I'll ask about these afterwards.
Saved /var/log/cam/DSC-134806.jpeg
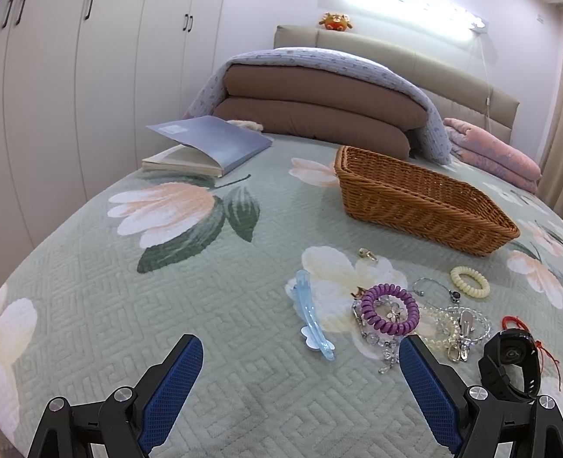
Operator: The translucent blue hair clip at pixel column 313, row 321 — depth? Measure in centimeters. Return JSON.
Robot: {"result_cm": 18.6}
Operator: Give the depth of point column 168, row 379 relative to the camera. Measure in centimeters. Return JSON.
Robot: {"result_cm": 7.5}
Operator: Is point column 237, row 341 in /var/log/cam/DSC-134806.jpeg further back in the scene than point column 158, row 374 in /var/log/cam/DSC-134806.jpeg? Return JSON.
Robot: {"result": true}
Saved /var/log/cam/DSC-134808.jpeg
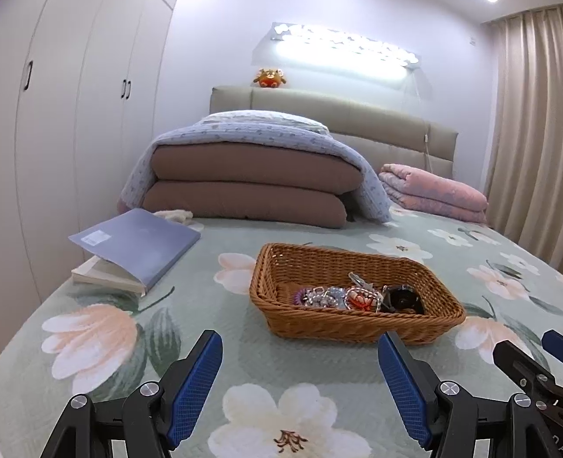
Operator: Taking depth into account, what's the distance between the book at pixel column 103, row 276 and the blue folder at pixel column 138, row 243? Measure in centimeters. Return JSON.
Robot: {"result_cm": 9.5}
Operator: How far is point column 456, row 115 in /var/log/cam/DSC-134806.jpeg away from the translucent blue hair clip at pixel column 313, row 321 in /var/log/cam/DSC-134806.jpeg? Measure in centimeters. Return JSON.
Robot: {"result_cm": 196.2}
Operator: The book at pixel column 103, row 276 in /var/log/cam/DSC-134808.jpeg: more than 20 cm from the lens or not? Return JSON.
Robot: {"result": true}
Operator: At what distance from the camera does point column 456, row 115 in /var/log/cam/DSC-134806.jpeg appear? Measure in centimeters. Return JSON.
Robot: {"result_cm": 147.2}
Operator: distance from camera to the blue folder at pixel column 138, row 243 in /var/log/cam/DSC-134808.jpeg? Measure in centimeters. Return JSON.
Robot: {"result_cm": 44.6}
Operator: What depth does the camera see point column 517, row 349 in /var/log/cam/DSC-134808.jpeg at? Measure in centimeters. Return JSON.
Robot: {"result_cm": 10.2}
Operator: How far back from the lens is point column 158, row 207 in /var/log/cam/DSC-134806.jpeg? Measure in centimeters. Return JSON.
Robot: {"result_cm": 32.1}
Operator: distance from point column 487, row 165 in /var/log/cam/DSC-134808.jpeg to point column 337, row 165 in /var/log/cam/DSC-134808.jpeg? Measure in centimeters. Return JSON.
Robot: {"result_cm": 205.2}
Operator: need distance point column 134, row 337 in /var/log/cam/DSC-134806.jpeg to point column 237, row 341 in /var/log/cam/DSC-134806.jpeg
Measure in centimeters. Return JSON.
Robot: {"result_cm": 7.6}
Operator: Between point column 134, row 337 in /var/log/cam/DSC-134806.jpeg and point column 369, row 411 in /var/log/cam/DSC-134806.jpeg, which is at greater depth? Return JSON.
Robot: {"result": "point column 134, row 337 in /var/log/cam/DSC-134806.jpeg"}
